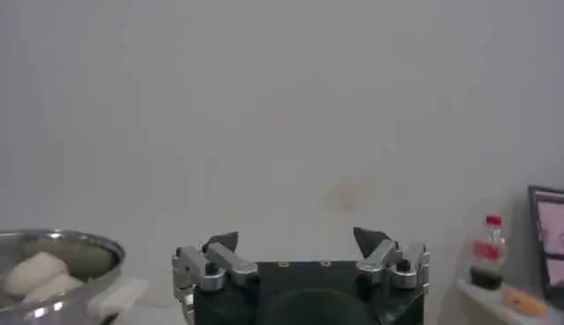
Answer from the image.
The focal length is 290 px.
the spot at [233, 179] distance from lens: 73.3 centimeters.
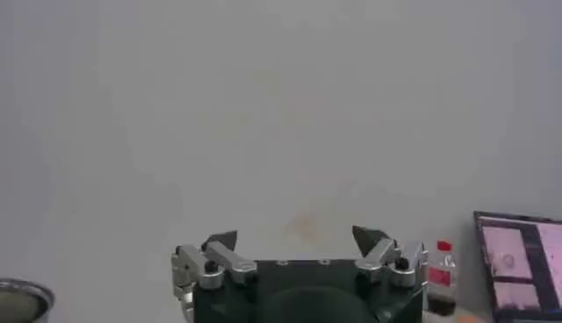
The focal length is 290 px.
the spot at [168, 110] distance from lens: 71.0 centimeters.
